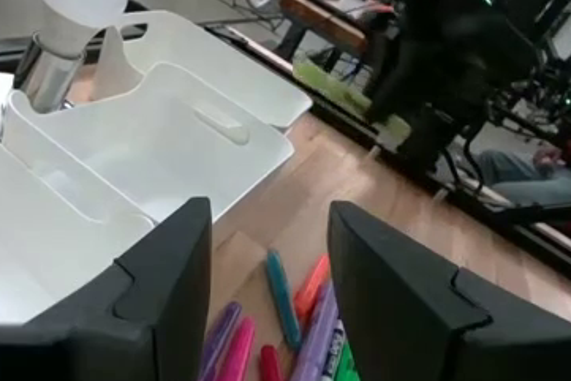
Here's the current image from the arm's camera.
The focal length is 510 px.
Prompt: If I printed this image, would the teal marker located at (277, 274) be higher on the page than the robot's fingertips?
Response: no

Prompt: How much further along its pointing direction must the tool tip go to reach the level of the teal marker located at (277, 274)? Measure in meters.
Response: 0.234 m

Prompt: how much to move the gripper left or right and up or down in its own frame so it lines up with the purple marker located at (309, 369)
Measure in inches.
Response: right 1.4 in; down 7.2 in

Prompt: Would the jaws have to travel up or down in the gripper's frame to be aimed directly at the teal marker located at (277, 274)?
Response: down

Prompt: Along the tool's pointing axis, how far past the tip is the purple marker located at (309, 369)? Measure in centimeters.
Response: 14.8 cm

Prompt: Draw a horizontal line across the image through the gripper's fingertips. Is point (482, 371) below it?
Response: yes

